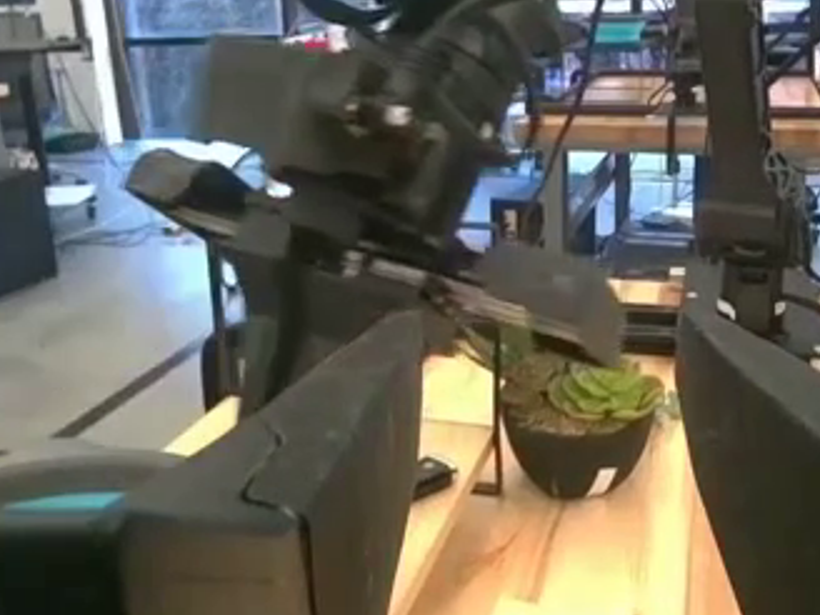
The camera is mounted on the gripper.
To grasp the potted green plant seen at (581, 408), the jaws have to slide right.
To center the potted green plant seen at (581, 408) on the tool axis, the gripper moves 4.5 cm right and 23.5 cm down.
